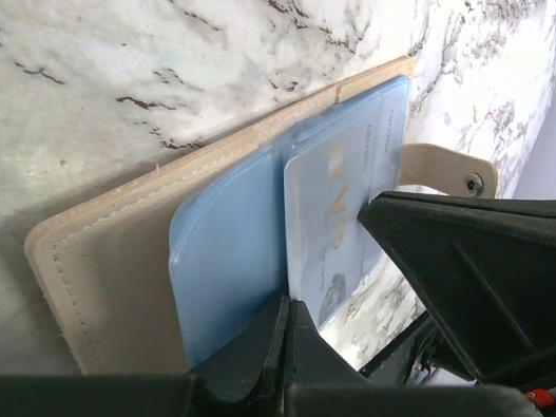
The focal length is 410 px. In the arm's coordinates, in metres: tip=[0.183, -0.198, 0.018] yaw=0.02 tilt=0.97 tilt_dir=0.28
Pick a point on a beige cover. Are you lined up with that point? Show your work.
Beige cover: pixel (97, 256)
Spot straight below the gripper: (266, 300)
Error right in the image ~ -0.054 m
Error up in the image ~ 0.057 m
Image right, in the arm's axes = (cos(yaw), sin(yaw)) = (cos(0.02), sin(0.02)) = (1.000, 0.020)
Image up, in the arm's axes = (-sin(yaw), cos(yaw)) = (-0.020, 1.000)
Move = error right * image right + error up * image up = -0.054 * (1.000, 0.020) + 0.057 * (-0.020, 1.000) = (-0.055, 0.056) m
Target = tip + move = (0.183, -0.198) + (-0.055, 0.056) = (0.128, -0.142) m
Distance to move = sqrt((-0.055)**2 + 0.056**2) = 0.078 m
Lined up (within 0.02 m)? 0.078 >= 0.02, so no
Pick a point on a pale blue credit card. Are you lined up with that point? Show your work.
Pale blue credit card: pixel (346, 153)
Spot straight below the gripper: (266, 300)
Error right in the image ~ 0.034 m
Error up in the image ~ 0.048 m
Image right, in the arm's axes = (cos(yaw), sin(yaw)) = (cos(0.02), sin(0.02)) = (1.000, 0.020)
Image up, in the arm's axes = (-sin(yaw), cos(yaw)) = (-0.020, 1.000)
Move = error right * image right + error up * image up = 0.034 * (1.000, 0.020) + 0.048 * (-0.020, 1.000) = (0.033, 0.049) m
Target = tip + move = (0.183, -0.198) + (0.033, 0.049) = (0.216, -0.149) m
Distance to move = sqrt(0.033**2 + 0.049**2) = 0.059 m
Lined up (within 0.02 m)? 0.059 >= 0.02, so no
